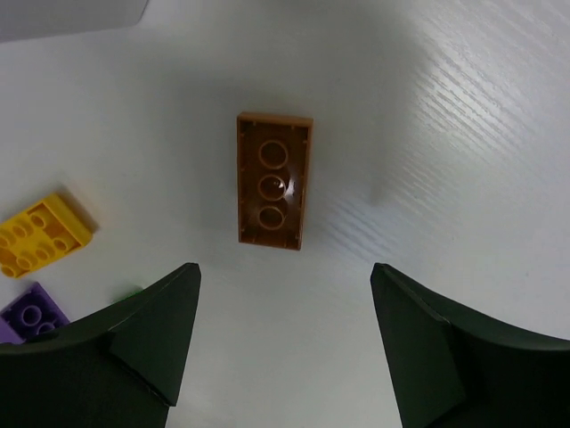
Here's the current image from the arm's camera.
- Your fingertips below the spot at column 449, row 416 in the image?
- No.
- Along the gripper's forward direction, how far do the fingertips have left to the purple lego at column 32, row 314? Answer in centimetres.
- 2.3 cm from the fingertips.
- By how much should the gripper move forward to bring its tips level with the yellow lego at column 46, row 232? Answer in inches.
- The yellow lego at column 46, row 232: 1.4 in.
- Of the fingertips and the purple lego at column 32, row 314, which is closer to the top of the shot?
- The fingertips are closer to the top edge than the purple lego at column 32, row 314.
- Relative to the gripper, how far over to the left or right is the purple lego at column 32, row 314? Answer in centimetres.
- Should be 16.9 cm to the left.
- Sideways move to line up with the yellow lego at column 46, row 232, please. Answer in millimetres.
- Roughly 128 mm to the left.
